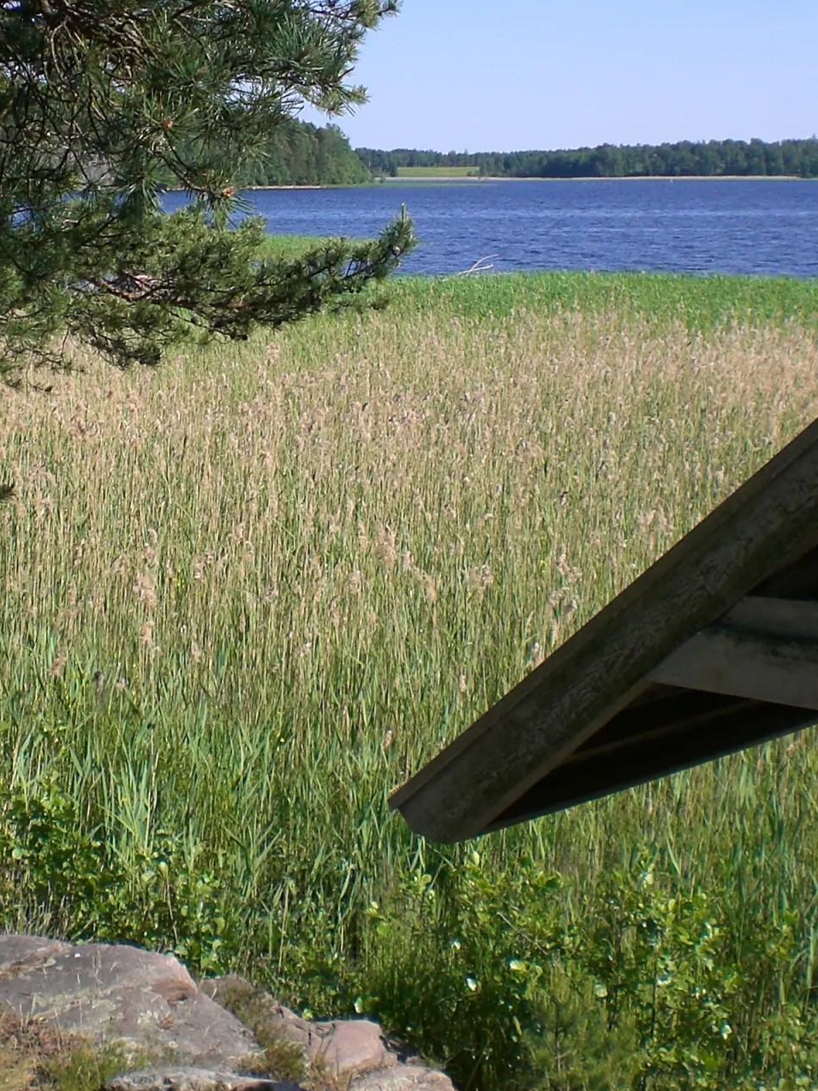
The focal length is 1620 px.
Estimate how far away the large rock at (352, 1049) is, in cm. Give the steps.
Edges: (310, 1053), (394, 1054)
Real size ≈ 30.8 cm
Size in pixels = √((394 - 310)² + (1054 - 1053)²) = 84 px
Distance from the camera = focal length × real size / size in pixels = 1620 × 30.8 / 84 = 594.0 cm
